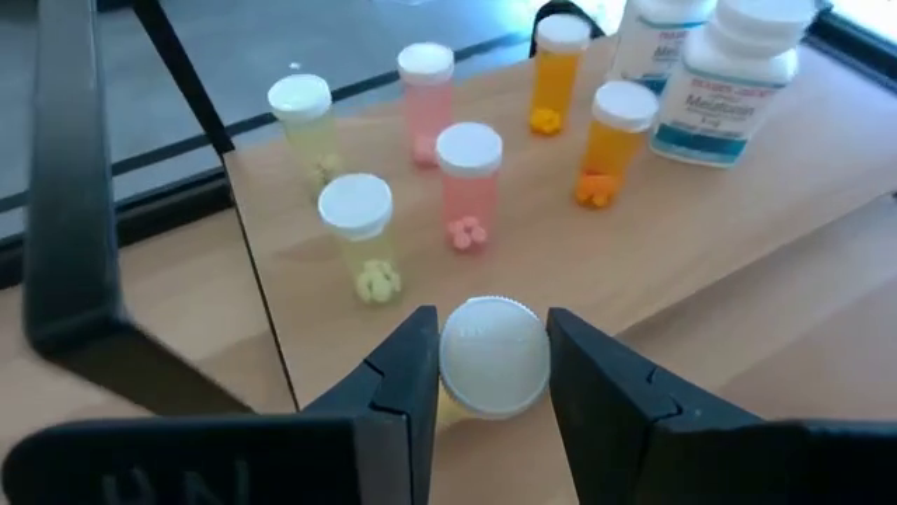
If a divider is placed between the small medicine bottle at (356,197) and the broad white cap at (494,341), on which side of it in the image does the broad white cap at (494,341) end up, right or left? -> right
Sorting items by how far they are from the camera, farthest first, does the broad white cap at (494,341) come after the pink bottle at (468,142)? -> yes
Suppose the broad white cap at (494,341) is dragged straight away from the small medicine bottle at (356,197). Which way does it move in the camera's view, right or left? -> right
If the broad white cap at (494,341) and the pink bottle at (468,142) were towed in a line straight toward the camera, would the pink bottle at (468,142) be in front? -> no
